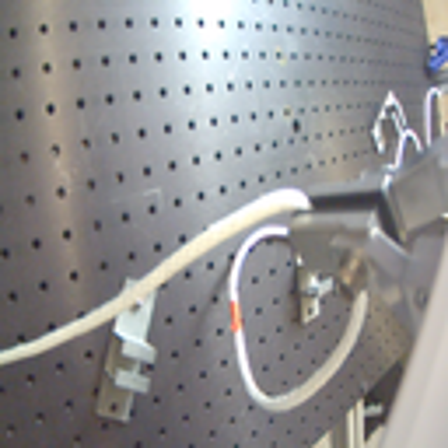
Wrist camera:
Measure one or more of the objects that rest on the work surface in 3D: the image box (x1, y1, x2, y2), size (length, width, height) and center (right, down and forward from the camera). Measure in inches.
- metal clip bracket: [98, 294, 158, 424], [3.3, 1.5, 1.1], [-2.9, 3.2, 11.0] in

